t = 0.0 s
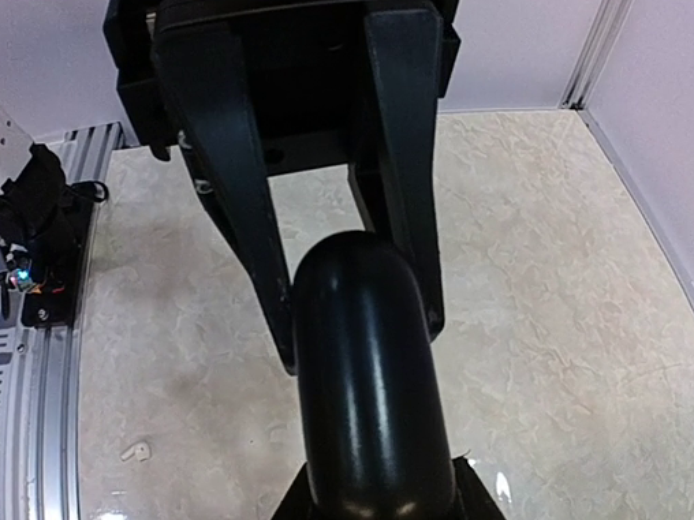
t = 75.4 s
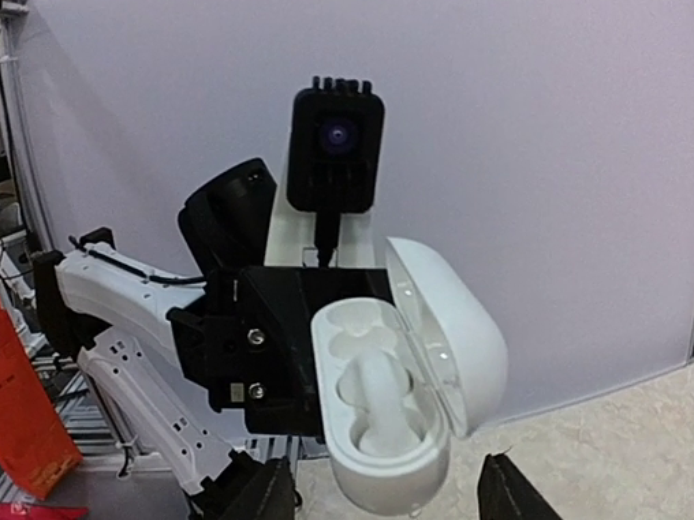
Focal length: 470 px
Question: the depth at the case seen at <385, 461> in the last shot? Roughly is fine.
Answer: 7 cm

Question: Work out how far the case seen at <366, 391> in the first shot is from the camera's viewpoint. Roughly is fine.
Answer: 7 cm

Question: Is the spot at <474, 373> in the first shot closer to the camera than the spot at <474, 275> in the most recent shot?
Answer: Yes

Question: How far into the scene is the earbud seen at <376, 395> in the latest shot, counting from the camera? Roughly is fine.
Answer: 8 cm

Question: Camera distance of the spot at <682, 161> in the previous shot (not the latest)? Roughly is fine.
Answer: 49 cm

